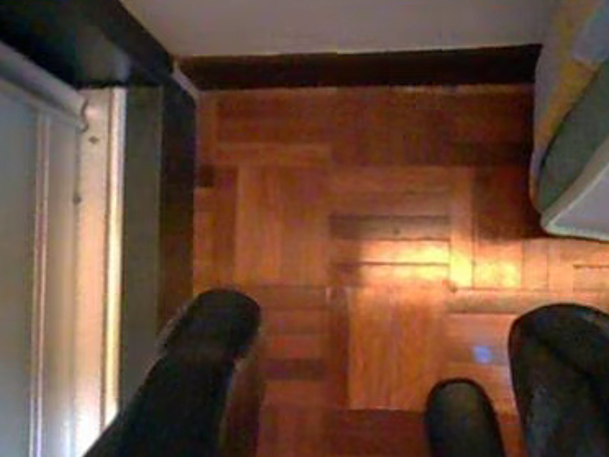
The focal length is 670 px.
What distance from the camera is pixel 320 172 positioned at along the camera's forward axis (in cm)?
70.2

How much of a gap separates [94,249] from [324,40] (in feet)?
0.931

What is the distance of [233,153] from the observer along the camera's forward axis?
718 millimetres

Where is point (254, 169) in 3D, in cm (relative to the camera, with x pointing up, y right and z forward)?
(6.1, -5.2, 71.3)

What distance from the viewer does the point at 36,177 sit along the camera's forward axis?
0.594 m

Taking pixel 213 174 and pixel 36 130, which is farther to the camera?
pixel 213 174

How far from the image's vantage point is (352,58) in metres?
0.659

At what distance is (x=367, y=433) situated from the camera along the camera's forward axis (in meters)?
0.661

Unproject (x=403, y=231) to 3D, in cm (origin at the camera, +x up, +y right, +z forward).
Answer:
(-0.4, 10.3, 68.0)

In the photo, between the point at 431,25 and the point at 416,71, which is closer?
the point at 431,25

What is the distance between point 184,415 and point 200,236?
65.2cm

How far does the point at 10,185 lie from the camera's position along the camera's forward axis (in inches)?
21.84

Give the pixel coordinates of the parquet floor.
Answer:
(372, 259)

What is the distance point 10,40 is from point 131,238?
19.1 centimetres

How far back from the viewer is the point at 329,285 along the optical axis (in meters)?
0.687

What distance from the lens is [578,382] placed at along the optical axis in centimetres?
7.5

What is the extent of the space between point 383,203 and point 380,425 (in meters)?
0.229

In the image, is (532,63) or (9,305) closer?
(9,305)
